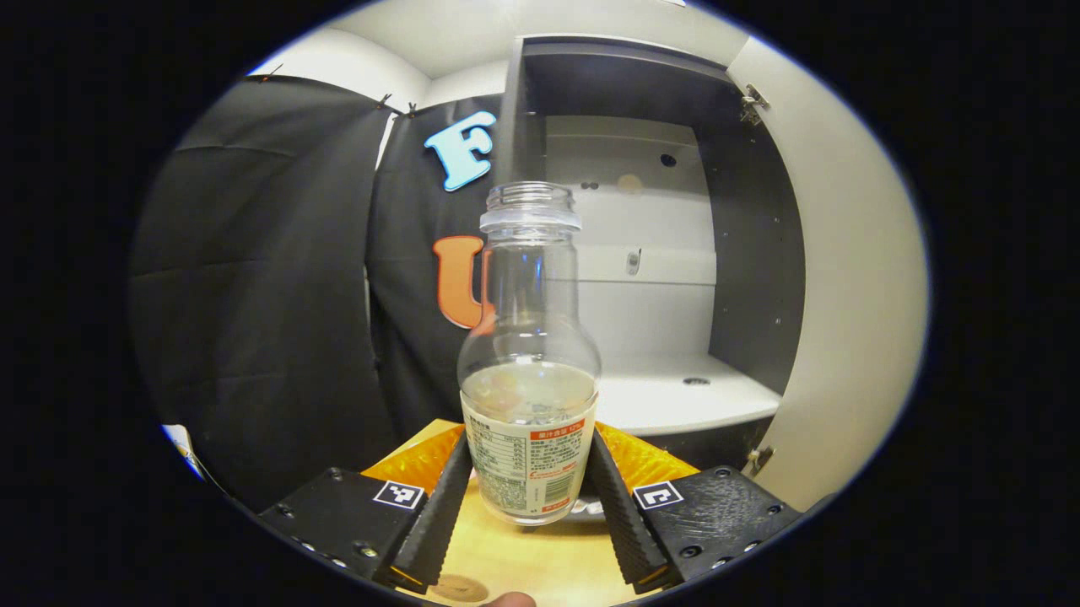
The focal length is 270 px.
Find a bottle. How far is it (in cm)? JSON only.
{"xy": [530, 357], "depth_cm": 9.7}
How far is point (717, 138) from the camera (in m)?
0.339
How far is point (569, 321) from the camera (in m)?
0.106
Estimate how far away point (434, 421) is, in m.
0.764
